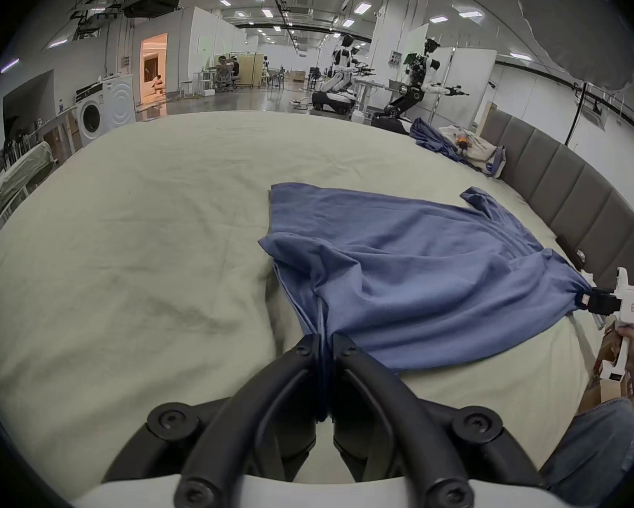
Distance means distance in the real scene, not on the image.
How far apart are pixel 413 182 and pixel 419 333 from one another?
0.375 metres

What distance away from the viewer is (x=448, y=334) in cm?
16.1

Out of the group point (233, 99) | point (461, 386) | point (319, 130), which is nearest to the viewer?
point (461, 386)

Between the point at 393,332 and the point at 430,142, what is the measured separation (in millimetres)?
952

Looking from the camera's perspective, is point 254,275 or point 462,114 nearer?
point 254,275

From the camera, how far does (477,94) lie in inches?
61.73

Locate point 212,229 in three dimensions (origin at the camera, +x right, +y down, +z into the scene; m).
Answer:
(-0.126, -0.029, 0.234)

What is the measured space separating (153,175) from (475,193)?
0.718 meters

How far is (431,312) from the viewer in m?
0.170

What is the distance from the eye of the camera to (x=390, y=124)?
2.065 metres

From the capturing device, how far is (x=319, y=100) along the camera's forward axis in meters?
3.183

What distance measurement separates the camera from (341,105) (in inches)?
126.41

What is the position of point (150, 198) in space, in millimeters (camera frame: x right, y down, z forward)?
(-266, -85, 260)

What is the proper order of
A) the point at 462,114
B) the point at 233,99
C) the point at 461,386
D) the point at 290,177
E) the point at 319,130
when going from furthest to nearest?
1. the point at 233,99
2. the point at 462,114
3. the point at 319,130
4. the point at 290,177
5. the point at 461,386

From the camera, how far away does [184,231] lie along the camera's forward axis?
22.5 centimetres

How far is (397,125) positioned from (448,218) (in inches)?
92.46

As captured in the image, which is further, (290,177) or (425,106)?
(425,106)

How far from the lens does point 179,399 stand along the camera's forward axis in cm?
10.8

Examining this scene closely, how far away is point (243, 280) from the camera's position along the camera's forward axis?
185mm

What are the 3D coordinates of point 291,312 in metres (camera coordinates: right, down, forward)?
(-0.022, 0.049, 0.171)

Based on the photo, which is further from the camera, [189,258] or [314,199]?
[314,199]

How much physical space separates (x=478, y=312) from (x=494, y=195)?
631 mm

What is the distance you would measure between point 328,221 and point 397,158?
1.348 ft
